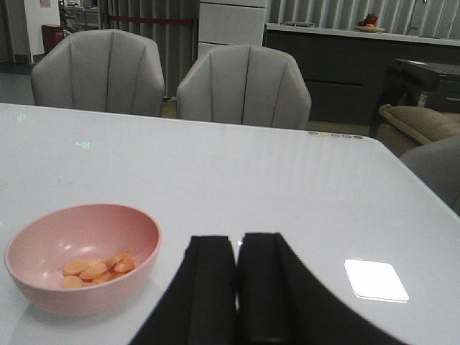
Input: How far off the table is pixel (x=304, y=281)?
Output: 20.7cm
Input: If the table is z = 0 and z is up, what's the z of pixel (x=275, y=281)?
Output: 20.1cm
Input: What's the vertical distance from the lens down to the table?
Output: 26.6cm
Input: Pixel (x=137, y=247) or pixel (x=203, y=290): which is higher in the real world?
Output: pixel (x=203, y=290)
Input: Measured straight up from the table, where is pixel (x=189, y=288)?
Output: 20.3cm
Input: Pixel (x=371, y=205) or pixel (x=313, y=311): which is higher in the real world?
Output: pixel (x=313, y=311)
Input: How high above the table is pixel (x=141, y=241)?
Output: 3.0cm
